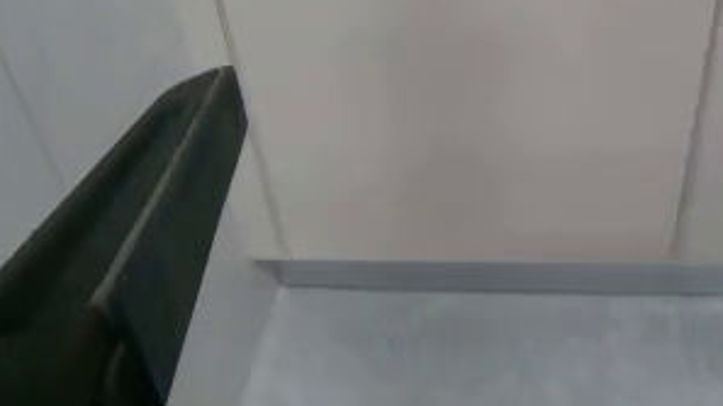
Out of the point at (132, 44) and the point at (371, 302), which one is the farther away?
point at (371, 302)
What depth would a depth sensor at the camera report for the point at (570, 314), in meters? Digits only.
0.862
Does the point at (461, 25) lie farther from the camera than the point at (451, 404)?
nope
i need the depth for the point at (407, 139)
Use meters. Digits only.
0.703
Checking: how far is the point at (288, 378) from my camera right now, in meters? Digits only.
0.849
